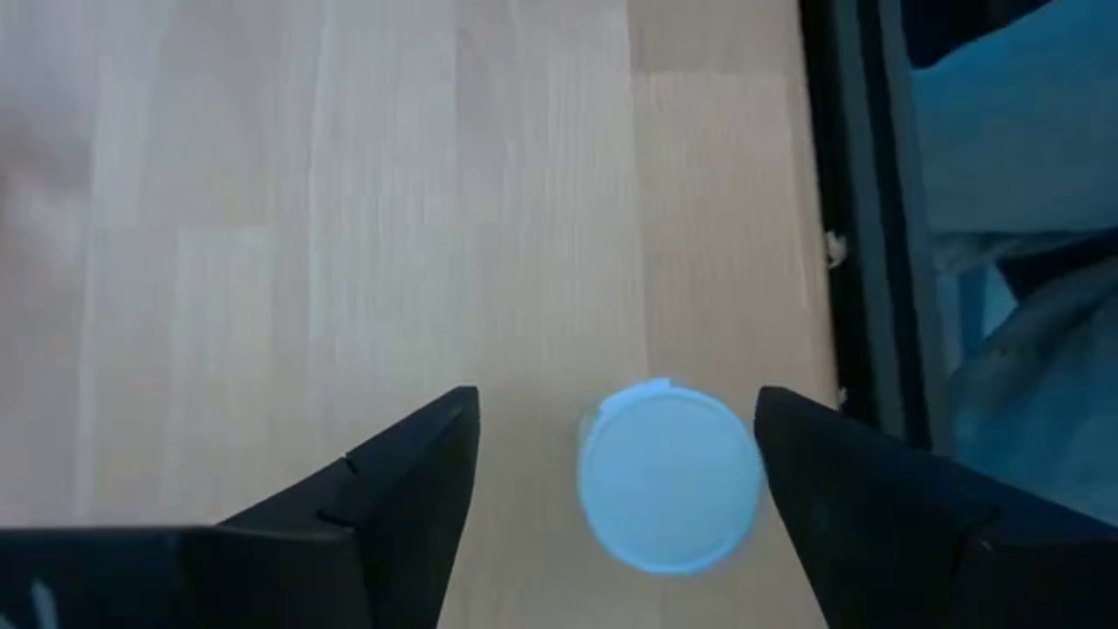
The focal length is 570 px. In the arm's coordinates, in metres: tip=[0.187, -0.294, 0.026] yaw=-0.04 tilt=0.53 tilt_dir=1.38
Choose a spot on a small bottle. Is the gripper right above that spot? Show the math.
Small bottle: pixel (673, 479)
Going straight down, the gripper lands at: (616, 418)
Offset right in the image ≈ 0.003 m
Offset up in the image ≈ -0.009 m
Image right, in the arm's axes = (cos(yaw), sin(yaw)) = (cos(-0.04), sin(-0.04)) = (0.999, -0.040)
Image up, in the arm's axes = (-sin(yaw), cos(yaw)) = (0.040, 0.999)
Move = offset right × image right + offset up × image up = 0.003 × (0.999, -0.040) + (-0.009) × (0.040, 0.999) = (0.003, -0.009) m
Goal = tip + move = (0.187, -0.294) + (0.003, -0.009) = (0.190, -0.303) m
Distance to move = √(0.003² + (-0.009)²) = 0.009 m
Lined up (within 0.02 m)? 0.009 < 0.02, so yes
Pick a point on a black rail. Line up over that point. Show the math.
Black rail: pixel (869, 208)
Going straight down, the gripper lands at: (616, 418)
Offset right in the image ≈ 0.073 m
Offset up in the image ≈ 0.054 m
Image right, in the arm's axes = (cos(yaw), sin(yaw)) = (cos(-0.04), sin(-0.04)) = (0.999, -0.040)
Image up, in the arm's axes = (-sin(yaw), cos(yaw)) = (0.040, 0.999)
Move = offset right × image right + offset up × image up = 0.073 × (0.999, -0.040) + 0.054 × (0.040, 0.999) = (0.075, 0.051) m
Goal = tip + move = (0.187, -0.294) + (0.075, 0.051) = (0.262, -0.243) m
Distance to move = √(0.075² + 0.051²) = 0.091 m
Lined up to begin with (within 0.02 m)? 0.091 ≥ 0.02, so no
